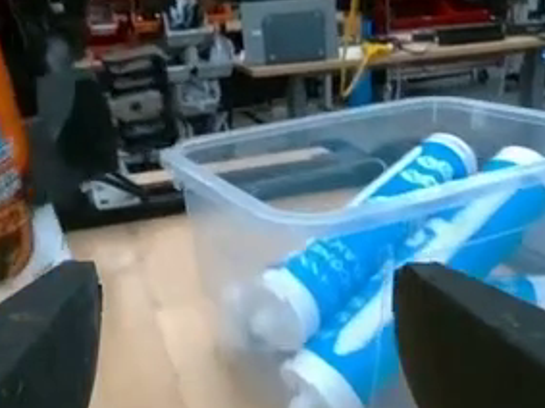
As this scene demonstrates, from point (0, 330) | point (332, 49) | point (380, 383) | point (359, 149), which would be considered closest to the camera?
point (0, 330)

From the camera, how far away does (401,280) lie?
0.106 m

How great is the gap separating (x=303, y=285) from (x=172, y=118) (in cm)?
12.2

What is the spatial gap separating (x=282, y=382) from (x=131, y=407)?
0.326ft

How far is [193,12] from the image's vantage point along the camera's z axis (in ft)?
7.331

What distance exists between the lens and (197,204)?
394 millimetres

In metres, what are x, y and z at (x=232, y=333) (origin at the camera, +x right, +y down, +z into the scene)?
(-0.029, 0.088, 0.427)

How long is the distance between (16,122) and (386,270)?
23.2 centimetres

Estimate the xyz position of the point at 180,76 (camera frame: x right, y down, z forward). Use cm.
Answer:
(-34.2, -46.8, 223.4)

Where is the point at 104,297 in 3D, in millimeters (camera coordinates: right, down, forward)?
(-146, 81, 531)

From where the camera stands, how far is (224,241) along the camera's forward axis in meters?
0.379

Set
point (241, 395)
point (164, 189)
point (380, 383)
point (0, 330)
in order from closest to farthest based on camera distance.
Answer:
point (0, 330) → point (380, 383) → point (241, 395) → point (164, 189)

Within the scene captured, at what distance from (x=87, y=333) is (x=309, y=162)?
1.285 feet

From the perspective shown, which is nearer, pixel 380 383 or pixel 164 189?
pixel 380 383

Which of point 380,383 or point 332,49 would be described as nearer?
point 380,383

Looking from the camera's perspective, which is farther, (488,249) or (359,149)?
(359,149)

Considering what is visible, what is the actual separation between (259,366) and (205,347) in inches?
2.63

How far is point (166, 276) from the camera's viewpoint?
56.7cm

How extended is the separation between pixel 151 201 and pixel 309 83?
1.888 metres

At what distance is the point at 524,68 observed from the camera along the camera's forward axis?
10.337ft

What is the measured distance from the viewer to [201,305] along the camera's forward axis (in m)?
0.518

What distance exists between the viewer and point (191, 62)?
2.233 meters

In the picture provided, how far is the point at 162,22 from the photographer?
7.297 ft
